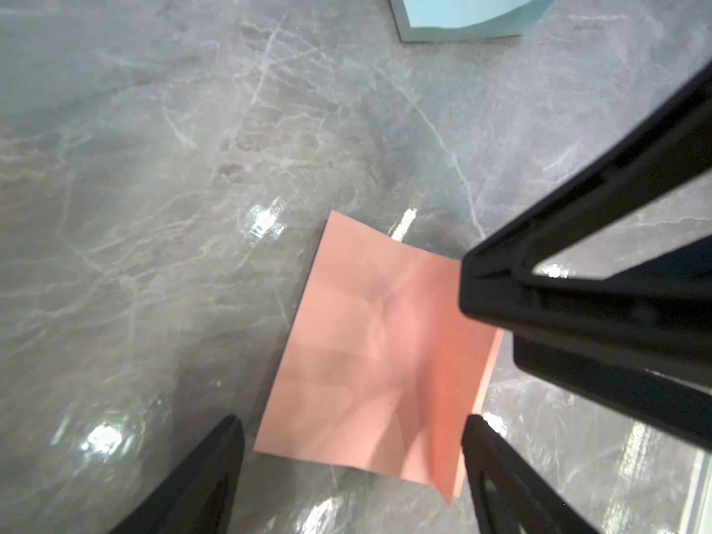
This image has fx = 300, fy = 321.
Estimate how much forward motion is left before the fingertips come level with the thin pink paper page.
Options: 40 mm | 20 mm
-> 20 mm
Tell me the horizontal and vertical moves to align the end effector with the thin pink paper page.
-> 11 mm right, 0 mm up
